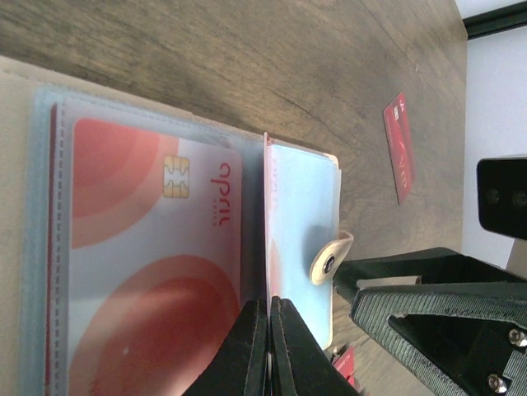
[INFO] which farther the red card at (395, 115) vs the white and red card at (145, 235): The red card.
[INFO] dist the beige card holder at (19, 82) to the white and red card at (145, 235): 1.8 inches.
